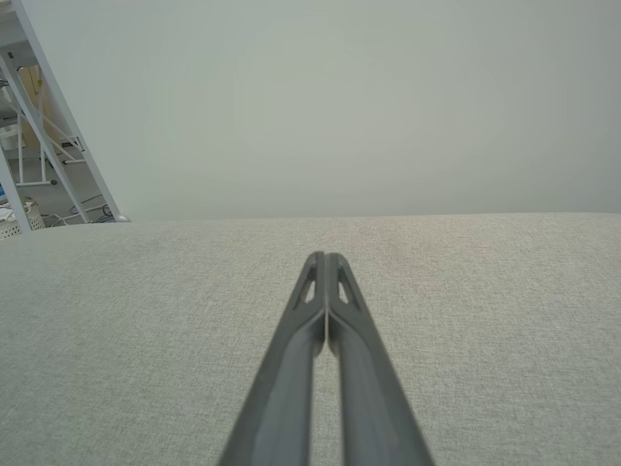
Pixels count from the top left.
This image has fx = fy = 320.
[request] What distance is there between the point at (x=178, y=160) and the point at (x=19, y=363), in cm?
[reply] 52.5 cm
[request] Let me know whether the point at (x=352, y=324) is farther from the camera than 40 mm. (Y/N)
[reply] Y
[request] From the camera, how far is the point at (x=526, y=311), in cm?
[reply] 26.3 cm
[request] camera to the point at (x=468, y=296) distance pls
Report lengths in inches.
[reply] 11.2 in
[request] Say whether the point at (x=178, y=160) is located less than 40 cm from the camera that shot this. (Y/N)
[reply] N
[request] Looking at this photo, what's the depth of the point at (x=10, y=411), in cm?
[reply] 24.3 cm
